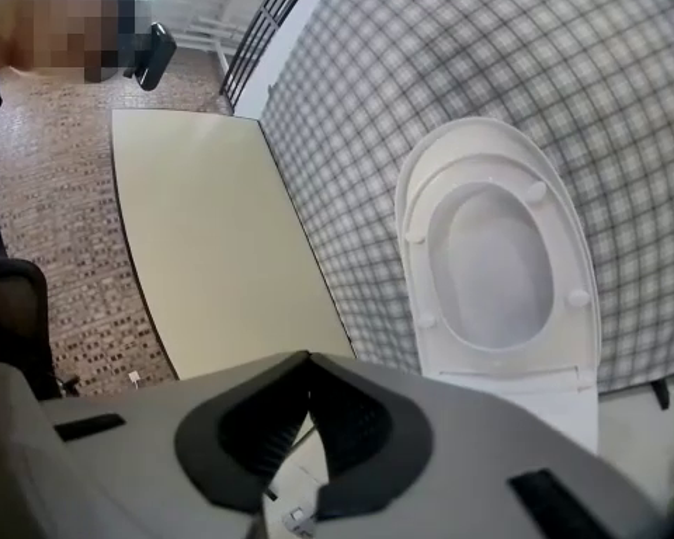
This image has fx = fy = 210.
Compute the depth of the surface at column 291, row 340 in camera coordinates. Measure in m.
0.984 metres
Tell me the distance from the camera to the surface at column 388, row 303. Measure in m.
0.908 metres
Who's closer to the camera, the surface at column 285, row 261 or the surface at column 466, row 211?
the surface at column 466, row 211
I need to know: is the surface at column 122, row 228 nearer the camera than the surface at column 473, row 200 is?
no
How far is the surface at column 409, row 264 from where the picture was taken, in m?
0.464 metres
